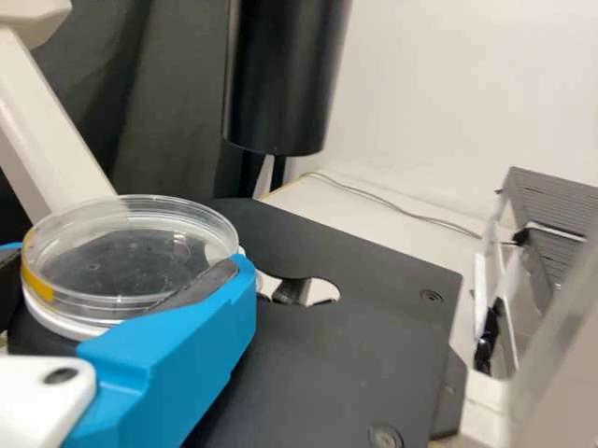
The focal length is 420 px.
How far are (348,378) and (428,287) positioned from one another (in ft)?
0.306

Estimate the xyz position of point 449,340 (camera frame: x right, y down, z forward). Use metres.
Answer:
(0.074, 0.057, 0.206)

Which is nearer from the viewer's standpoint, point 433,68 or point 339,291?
point 339,291

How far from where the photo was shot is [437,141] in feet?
2.710

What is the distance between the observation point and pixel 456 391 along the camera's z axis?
186 mm

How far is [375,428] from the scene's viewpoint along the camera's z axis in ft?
0.505

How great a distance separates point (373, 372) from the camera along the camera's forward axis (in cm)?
17.9

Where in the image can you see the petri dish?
[117, 266]

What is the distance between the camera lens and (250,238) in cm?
26.9

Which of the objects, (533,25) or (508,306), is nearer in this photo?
(508,306)

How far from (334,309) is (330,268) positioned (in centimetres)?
3.9

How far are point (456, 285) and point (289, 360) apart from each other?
122 millimetres

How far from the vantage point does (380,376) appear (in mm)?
177

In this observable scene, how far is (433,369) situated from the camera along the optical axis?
185 mm

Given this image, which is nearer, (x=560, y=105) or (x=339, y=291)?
(x=339, y=291)

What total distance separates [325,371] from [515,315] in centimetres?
28.4

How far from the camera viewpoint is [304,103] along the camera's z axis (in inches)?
6.61

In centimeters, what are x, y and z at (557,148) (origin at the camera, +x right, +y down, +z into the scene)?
(45.0, -13.0, 73.8)
